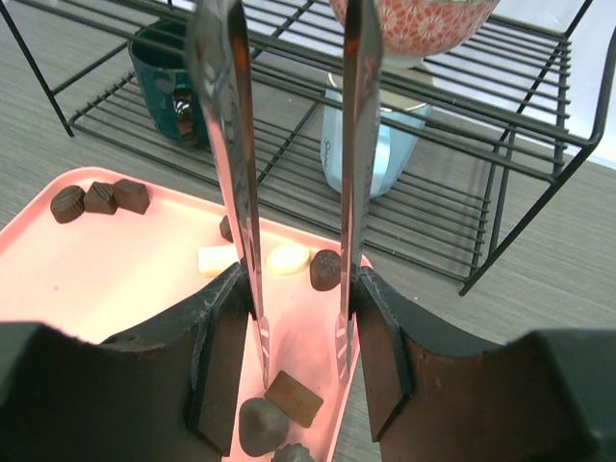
Prompt: Hey, is the teal mug at (167,90) within 0.5 m of your fingertips right now?
Response: yes

Prompt: In this picture, the pink tray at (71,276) is left of the gripper or right? Reply in plain English.
Response: Left.

Prompt: How far ahead of your fingertips is the pink tray, counting only the way the gripper faces? Reply in plain English.
Response: It's 0.081 m.

Prompt: The dark chocolate at (67,207) is how far from the camera? Reply in plain English.
Response: Roughly 0.323 m from the viewpoint.

Prompt: Left or right: where is the dark chocolate at (67,207) relative to the jaws? Reply in plain English.
Response: The answer is left.

